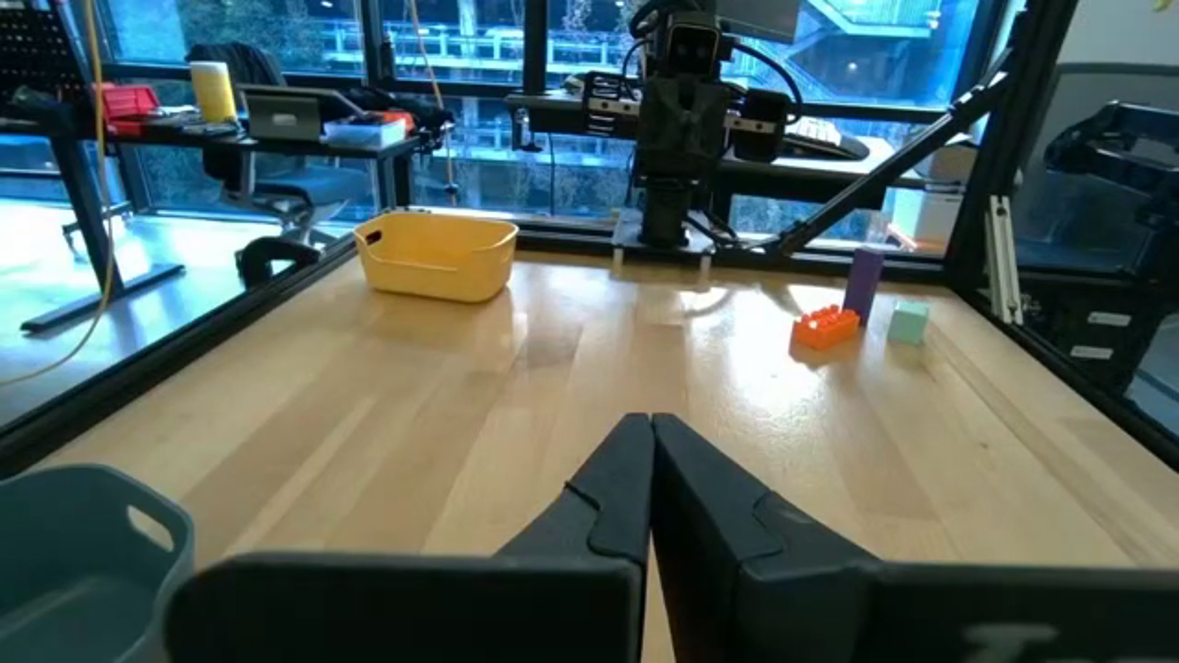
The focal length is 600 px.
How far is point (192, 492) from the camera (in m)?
0.342
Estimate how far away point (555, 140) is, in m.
1.418
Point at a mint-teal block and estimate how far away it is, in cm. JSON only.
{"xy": [910, 315], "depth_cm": 57.2}
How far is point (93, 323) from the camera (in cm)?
237.3
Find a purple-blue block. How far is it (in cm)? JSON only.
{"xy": [870, 260], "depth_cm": 59.0}
